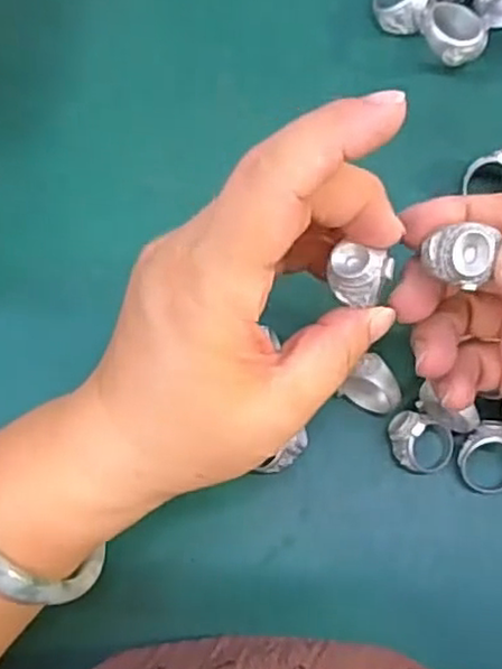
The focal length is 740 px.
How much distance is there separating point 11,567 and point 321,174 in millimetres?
150

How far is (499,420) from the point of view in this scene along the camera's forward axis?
30.4 centimetres

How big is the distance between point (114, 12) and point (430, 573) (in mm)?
291

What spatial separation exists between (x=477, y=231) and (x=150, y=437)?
4.60 inches

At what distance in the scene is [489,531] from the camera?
0.991 feet

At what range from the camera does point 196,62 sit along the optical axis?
366 millimetres

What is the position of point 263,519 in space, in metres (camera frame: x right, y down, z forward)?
(0.006, 0.079, 0.304)

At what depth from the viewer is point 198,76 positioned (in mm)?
364

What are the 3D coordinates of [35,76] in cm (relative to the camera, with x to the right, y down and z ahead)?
(-9.6, -11.2, 35.8)

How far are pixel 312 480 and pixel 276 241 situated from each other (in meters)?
0.143

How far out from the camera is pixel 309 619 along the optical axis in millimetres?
297

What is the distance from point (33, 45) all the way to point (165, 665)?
10.91 inches

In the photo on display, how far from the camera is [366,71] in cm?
35.8

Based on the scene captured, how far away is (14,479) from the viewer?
0.748 ft

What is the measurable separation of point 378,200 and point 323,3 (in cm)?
18.0

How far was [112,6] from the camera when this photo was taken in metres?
0.372

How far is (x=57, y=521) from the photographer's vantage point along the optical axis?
226 mm

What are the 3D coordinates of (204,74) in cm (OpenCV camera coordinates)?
(-2.1, -11.6, 36.5)
